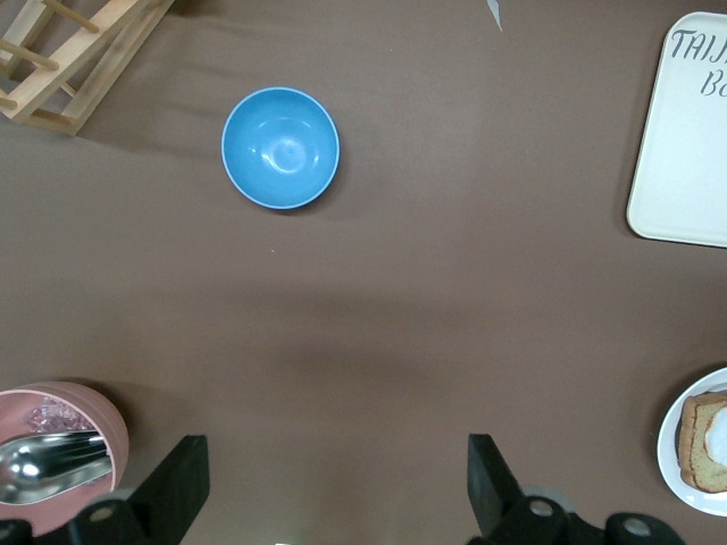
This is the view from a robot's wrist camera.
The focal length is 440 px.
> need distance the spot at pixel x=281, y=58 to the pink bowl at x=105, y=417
Somewhere around 50 centimeters.
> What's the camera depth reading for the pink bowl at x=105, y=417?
That's 55 centimeters.
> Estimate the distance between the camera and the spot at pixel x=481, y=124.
54 centimeters from the camera.
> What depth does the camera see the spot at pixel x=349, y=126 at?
Maybe 54 centimeters.
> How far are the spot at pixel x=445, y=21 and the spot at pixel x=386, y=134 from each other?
About 15 centimeters.
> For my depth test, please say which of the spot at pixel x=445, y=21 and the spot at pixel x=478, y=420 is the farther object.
The spot at pixel x=478, y=420 is farther.
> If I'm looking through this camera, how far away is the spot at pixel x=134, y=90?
Its depth is about 54 centimeters.
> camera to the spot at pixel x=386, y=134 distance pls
The spot at pixel x=386, y=134 sits about 54 centimeters away.
